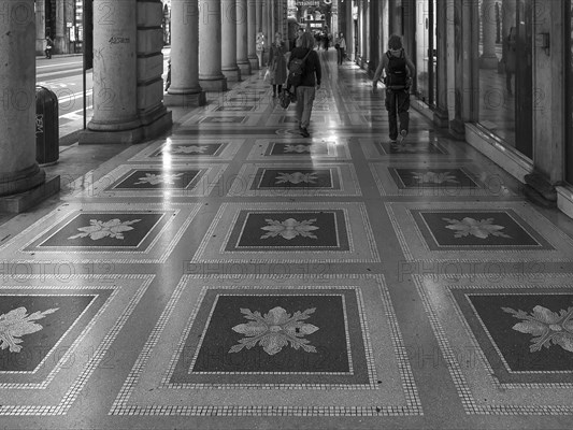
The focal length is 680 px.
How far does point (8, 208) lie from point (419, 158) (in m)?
5.22

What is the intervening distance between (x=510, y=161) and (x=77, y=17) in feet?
238

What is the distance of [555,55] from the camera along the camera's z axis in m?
6.33

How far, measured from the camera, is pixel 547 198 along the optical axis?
21.2 feet

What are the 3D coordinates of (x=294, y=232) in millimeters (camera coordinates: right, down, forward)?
(64, 150, 5730)

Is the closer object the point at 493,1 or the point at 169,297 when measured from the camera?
the point at 169,297

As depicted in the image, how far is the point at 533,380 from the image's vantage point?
320 centimetres

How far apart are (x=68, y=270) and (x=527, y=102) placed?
5.19 metres

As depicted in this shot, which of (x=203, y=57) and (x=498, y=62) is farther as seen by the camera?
(x=203, y=57)

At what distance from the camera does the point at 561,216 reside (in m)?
6.09

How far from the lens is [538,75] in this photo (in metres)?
6.83

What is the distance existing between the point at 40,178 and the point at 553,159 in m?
5.07

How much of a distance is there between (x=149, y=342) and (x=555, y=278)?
269cm

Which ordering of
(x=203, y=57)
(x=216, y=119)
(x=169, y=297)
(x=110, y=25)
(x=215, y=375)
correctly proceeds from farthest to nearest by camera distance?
(x=203, y=57) → (x=216, y=119) → (x=110, y=25) → (x=169, y=297) → (x=215, y=375)

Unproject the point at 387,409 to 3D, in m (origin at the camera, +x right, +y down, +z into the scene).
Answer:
(0.44, 0.85, 2.97)

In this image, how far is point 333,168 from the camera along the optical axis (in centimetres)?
855

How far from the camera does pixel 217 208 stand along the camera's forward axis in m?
6.58

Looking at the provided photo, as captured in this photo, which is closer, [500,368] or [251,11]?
[500,368]

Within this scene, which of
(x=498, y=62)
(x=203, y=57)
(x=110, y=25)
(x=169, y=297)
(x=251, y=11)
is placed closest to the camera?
(x=169, y=297)

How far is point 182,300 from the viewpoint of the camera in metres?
4.26

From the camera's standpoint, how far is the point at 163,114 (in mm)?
12208

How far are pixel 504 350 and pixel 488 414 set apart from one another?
2.20ft

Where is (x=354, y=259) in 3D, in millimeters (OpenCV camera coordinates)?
(501, 330, 5011)
